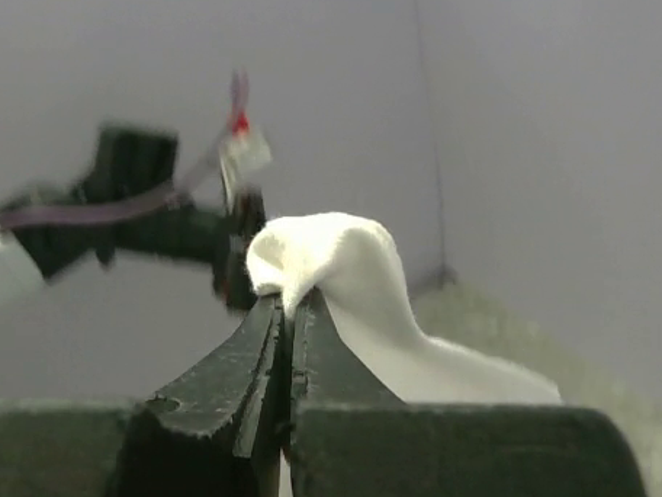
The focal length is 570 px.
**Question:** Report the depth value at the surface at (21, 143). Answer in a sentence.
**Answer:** The surface at (21, 143) is at a depth of 0.667m.

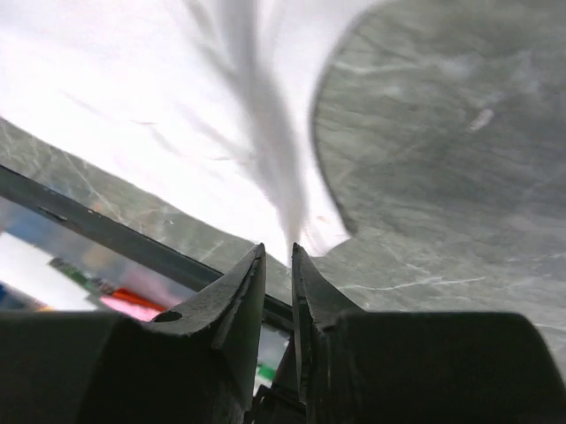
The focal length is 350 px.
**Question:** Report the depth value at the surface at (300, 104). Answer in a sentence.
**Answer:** The surface at (300, 104) is at a depth of 0.134m.

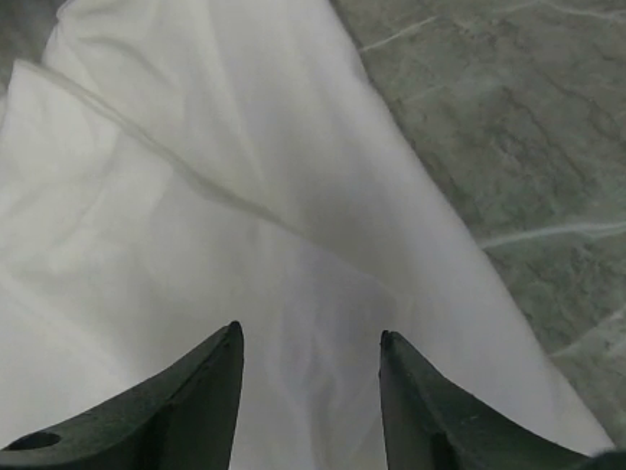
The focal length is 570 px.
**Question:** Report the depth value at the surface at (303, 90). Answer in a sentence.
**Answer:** The surface at (303, 90) is at a depth of 0.205m.

